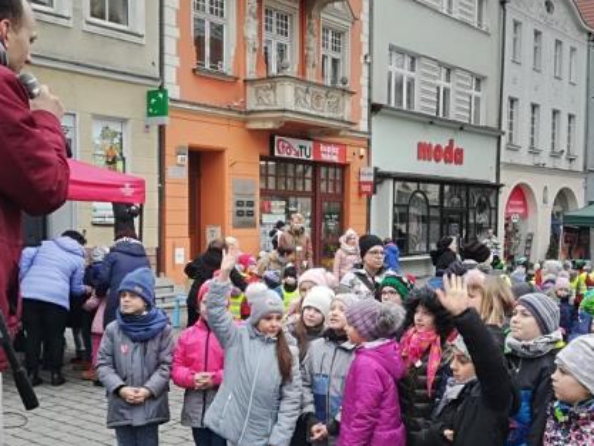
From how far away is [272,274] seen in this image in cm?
812

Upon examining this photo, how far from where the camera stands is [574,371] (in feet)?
9.57

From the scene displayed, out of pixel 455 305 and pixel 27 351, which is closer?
pixel 455 305

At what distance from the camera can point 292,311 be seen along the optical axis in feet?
18.0

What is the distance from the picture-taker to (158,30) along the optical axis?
1550 centimetres

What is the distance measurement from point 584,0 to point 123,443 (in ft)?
119

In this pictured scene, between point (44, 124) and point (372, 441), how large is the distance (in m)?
2.31

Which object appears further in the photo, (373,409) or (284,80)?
(284,80)

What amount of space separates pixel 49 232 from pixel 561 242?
2284cm

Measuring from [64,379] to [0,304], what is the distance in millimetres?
6946

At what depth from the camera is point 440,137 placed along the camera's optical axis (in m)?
23.8

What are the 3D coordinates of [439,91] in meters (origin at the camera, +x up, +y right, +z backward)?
(4.49, 4.89, -24.19)

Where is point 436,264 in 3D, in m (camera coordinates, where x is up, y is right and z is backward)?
(-0.62, 2.09, -10.46)

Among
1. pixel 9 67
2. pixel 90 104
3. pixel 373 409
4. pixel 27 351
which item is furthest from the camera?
pixel 90 104

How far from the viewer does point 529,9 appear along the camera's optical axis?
1108 inches

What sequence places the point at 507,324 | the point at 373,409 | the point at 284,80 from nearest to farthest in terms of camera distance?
the point at 373,409, the point at 507,324, the point at 284,80

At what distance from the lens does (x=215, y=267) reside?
309 inches

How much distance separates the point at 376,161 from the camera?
69.0 ft

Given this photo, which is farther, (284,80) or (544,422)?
(284,80)

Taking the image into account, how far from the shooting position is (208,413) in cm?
451

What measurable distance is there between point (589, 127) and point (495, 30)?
917cm

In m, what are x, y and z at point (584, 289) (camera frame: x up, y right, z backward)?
(-0.83, 3.61, -8.54)

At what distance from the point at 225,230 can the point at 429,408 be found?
13073mm
